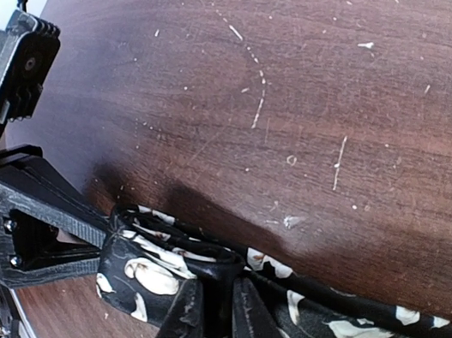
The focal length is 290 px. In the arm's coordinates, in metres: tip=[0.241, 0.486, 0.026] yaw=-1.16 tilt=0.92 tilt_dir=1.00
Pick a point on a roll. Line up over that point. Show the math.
Roll: pixel (149, 274)
Spot straight below the gripper: (217, 291)
Error right in the picture ≈ -0.023 m
Error up in the picture ≈ 0.006 m
Picture right, in the arm's axes = (cos(yaw), sin(yaw)) = (cos(-1.16), sin(-1.16)) = (0.399, -0.917)
Picture up, in the arm's axes = (-sin(yaw), cos(yaw)) = (0.917, 0.399)
Move = error right × picture right + error up × picture up = -0.023 × (0.399, -0.917) + 0.006 × (0.917, 0.399) = (-0.004, 0.023) m
Goal = tip + move = (0.241, 0.486) + (-0.004, 0.023) = (0.237, 0.509) m
Length of the move = √((-0.004)² + 0.023²) = 0.023 m
Already lined up (within 0.02 m)? 0.023 ≥ 0.02, so no
